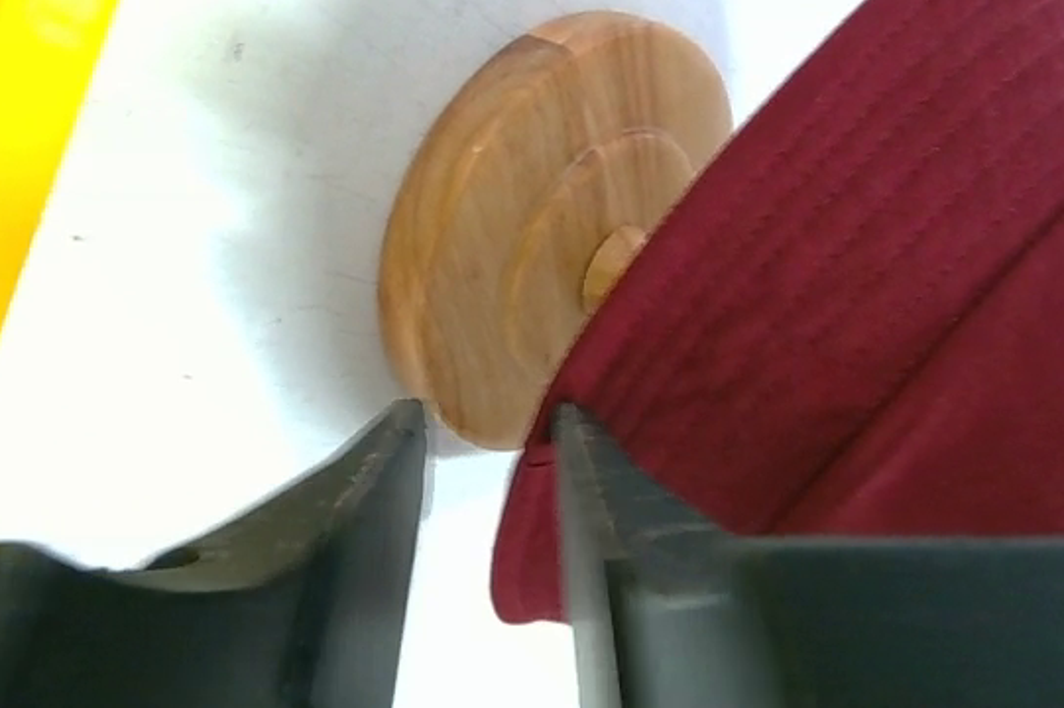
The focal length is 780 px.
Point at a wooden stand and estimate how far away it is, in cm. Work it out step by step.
Pixel: (561, 154)
Edges: (408, 386), (652, 25)
Span in the image = √((652 - 408)² + (386 - 25)²) = 436 px
Real span ≈ 13.3 cm
Distance from the camera = focal length × real span / span in the image = 780 × 13.3 / 436 = 23.8 cm
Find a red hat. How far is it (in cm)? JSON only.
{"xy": [889, 325], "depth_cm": 13.7}
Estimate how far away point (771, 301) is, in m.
0.139
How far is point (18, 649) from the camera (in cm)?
3.4
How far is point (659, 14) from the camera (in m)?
0.262
